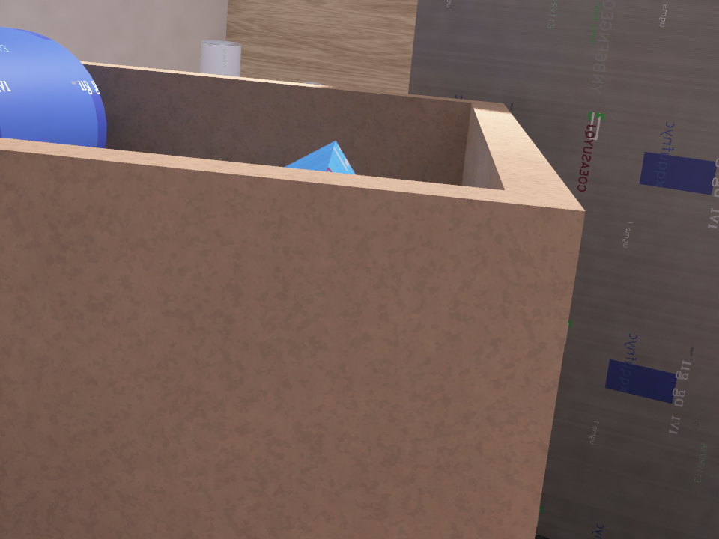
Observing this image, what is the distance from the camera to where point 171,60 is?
3.363 meters

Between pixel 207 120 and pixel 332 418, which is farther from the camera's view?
pixel 207 120

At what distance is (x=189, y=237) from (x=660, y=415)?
0.826ft

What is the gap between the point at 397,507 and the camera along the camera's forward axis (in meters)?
0.166

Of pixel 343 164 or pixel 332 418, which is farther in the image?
pixel 343 164

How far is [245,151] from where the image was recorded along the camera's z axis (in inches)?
13.54

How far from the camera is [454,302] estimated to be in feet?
0.514

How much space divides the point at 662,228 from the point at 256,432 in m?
0.224

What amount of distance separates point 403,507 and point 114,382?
0.176ft

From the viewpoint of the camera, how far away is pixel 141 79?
341 mm

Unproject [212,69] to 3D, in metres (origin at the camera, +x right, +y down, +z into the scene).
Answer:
(-0.271, -0.369, 1.781)

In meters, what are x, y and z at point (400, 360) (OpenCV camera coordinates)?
(0.007, 0.015, 0.160)

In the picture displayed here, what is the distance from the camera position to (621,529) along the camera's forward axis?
14.72 inches

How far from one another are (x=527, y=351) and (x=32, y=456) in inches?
3.45

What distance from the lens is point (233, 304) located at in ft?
0.524

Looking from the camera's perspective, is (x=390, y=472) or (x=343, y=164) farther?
(x=343, y=164)

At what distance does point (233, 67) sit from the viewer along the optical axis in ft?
5.879

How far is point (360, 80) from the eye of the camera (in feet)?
10.535

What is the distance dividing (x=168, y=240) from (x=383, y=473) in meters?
0.053

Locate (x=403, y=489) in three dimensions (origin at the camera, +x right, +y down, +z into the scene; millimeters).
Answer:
(7, 38, 166)

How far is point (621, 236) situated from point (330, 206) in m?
0.222

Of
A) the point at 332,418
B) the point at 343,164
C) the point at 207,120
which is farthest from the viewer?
the point at 207,120

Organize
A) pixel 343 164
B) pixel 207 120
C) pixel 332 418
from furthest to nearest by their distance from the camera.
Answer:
pixel 207 120 → pixel 343 164 → pixel 332 418
